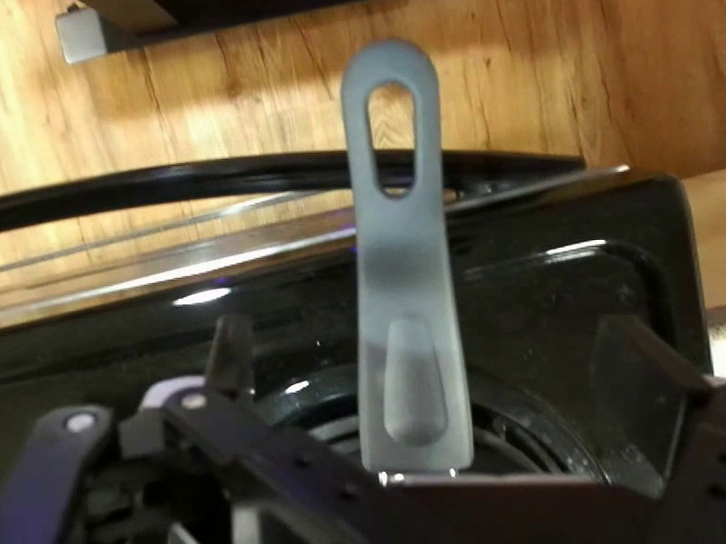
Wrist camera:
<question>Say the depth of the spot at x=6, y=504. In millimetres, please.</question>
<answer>85</answer>
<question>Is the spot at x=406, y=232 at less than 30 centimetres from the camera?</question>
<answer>yes</answer>
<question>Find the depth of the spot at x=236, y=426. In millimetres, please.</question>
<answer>106</answer>
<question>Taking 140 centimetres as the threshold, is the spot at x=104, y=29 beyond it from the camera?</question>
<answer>no</answer>
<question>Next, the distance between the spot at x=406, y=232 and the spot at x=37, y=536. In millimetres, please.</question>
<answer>140</answer>
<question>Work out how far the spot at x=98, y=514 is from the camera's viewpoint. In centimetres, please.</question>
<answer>9.6</answer>
